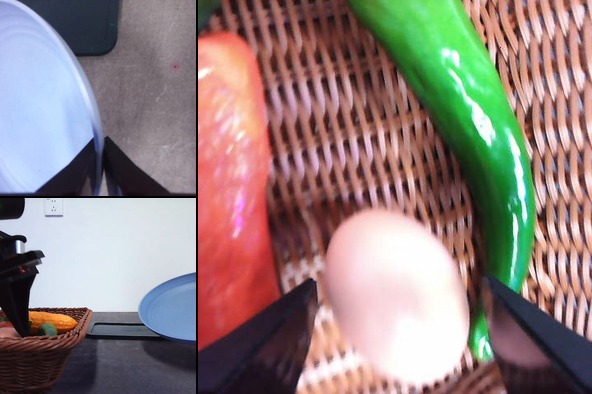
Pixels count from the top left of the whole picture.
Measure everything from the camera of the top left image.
Operator: Estimate how far from the lens the spot at pixel (x=50, y=130) is. Give it in centimeters.
Robot: Roughly 16.0 centimeters from the viewpoint.
Operator: Of the two, the plate at (x=26, y=102) and the desk at (x=162, y=102), which is closest to the camera?
Robot: The plate, I think.
Operator: Does the spot at pixel (x=187, y=132) lie beyond 8.7 centimeters of the camera? True or false?
Robot: true
Operator: Between the plate at (x=26, y=102) and the spot at pixel (x=50, y=130), what's the distance in centimeters?
Robot: The distance is about 3.6 centimeters.
